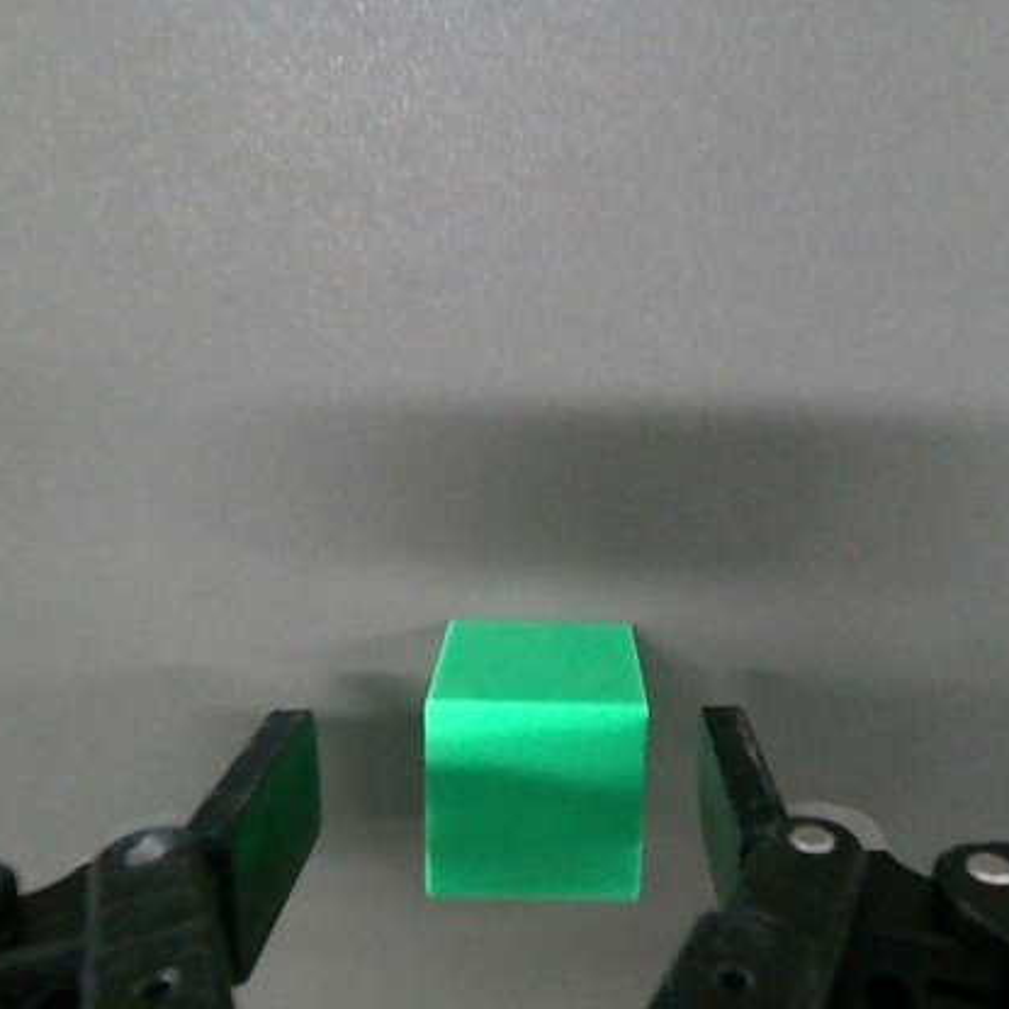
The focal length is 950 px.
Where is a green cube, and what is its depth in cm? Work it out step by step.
Position in the image: (538, 706)
Edge pixels: (537, 623), (537, 898)
Apparent size = 898 - 623 = 275 px
Real size ≈ 4.5 cm
Depth = focal length · real size / apparent size = 950 · 4.5 / 275 = 15.5 cm
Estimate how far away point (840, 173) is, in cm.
16.2
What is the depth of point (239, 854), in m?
0.12
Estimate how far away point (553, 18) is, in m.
0.16
